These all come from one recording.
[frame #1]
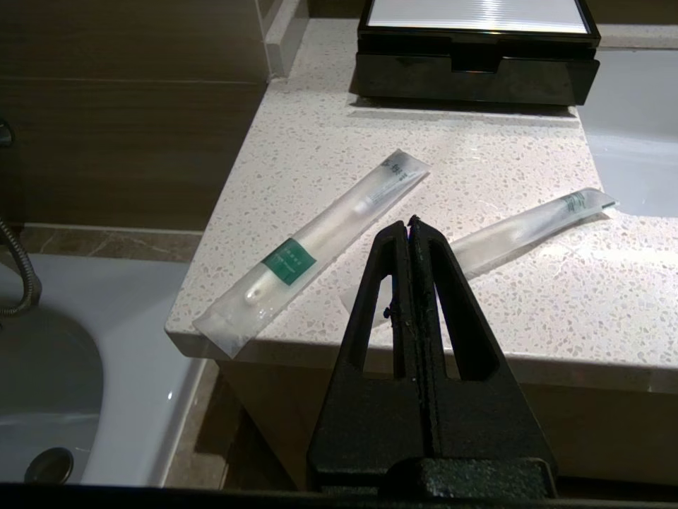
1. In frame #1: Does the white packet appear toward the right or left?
left
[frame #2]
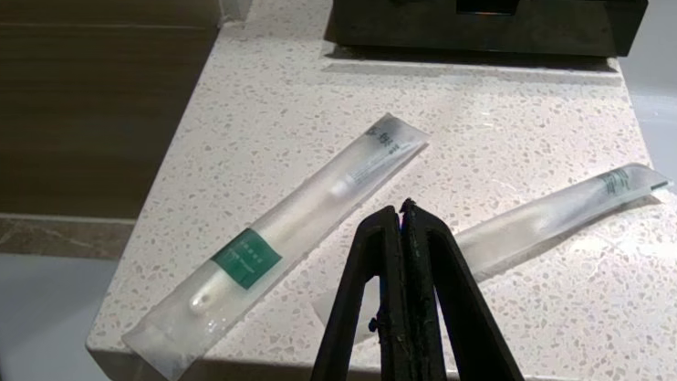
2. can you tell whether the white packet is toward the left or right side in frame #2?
left
